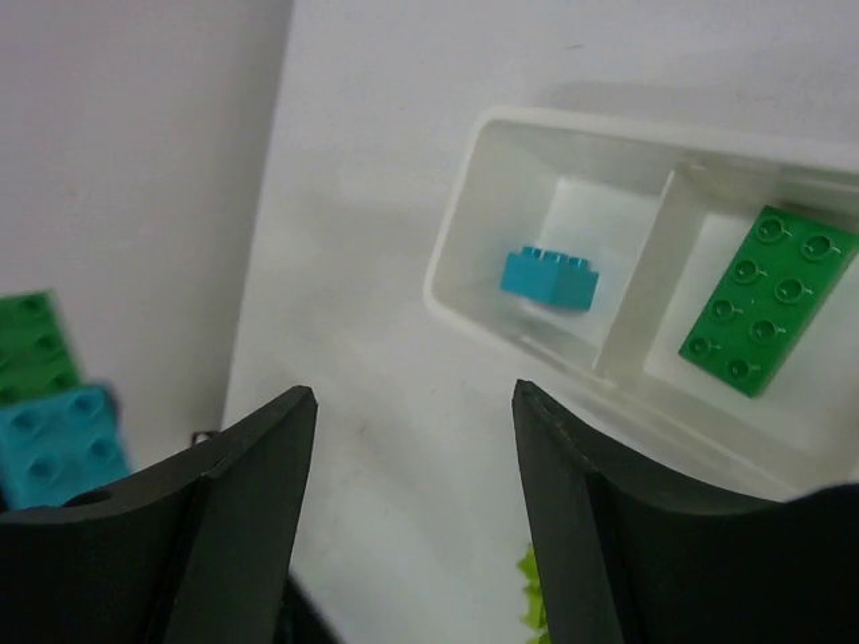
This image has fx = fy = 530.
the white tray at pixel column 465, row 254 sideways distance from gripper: right by 2.2 cm
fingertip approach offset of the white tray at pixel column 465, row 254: 11.3 cm
